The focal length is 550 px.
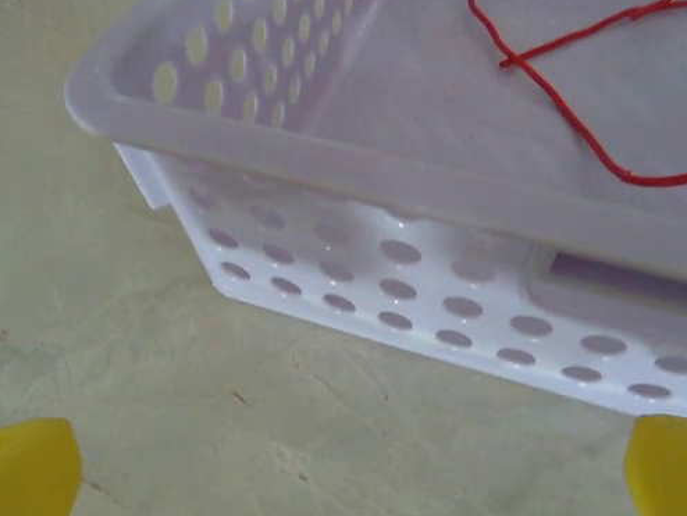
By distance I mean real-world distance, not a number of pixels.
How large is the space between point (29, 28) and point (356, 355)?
0.769ft

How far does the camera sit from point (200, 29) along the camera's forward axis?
0.13 meters

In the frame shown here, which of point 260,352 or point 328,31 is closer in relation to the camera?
point 260,352

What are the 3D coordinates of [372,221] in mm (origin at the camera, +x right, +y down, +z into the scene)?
(5, -7, 98)

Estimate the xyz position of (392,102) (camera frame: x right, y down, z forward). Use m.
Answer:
(0.019, -0.061, 0.213)

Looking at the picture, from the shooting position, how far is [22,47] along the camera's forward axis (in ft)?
0.82

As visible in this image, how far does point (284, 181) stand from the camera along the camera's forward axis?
0.09 m

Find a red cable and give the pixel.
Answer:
(588, 29)

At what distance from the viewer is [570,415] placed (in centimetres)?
14.3

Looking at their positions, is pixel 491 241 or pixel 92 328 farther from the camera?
pixel 92 328

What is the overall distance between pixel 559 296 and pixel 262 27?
0.371 feet

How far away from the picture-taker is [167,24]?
0.383 feet

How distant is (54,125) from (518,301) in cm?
19.8

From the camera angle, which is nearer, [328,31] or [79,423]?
[79,423]

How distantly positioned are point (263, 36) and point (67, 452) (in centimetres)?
12.0

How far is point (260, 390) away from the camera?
0.15 metres

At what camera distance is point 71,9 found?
0.27 meters

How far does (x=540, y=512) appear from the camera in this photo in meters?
0.13
